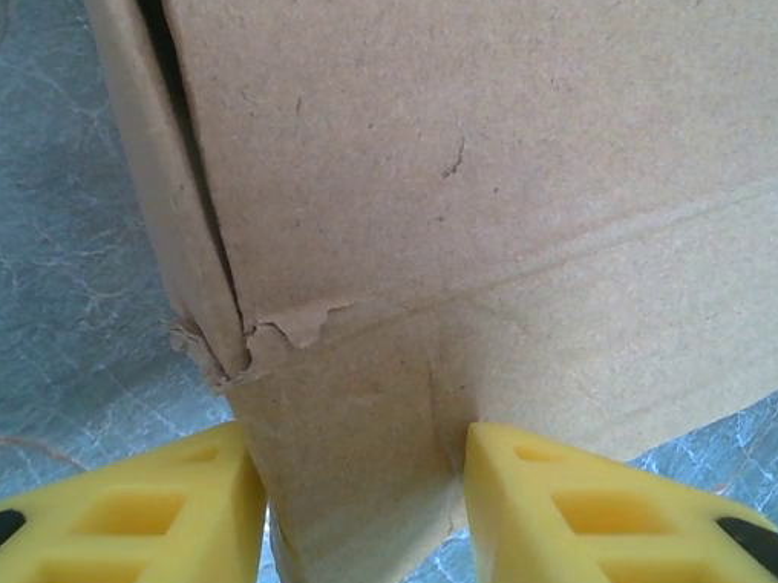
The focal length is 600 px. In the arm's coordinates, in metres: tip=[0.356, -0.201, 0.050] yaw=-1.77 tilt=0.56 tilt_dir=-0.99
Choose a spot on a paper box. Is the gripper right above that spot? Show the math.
Paper box: at (489, 89)
Spot straight below the gripper: (366, 450)
Error right in the picture: about 0.014 m
Error up in the picture: about 0.054 m
Picture right, in the arm's axes = (cos(yaw), sin(yaw)) = (cos(-1.77), sin(-1.77)) = (-0.198, -0.980)
Picture up, in the arm's axes = (-sin(yaw), cos(yaw)) = (0.980, -0.198)
Move = error right * picture right + error up * picture up = 0.014 * (-0.198, -0.980) + 0.054 * (0.980, -0.198) = (0.050, -0.024) m
Goal = tip + move = (0.356, -0.201) + (0.050, -0.024) = (0.406, -0.225) m
Distance to move = sqrt(0.050^2 + (-0.024)^2) = 0.055 m
Lined up (within 0.02 m)? 0.055 >= 0.02, so no
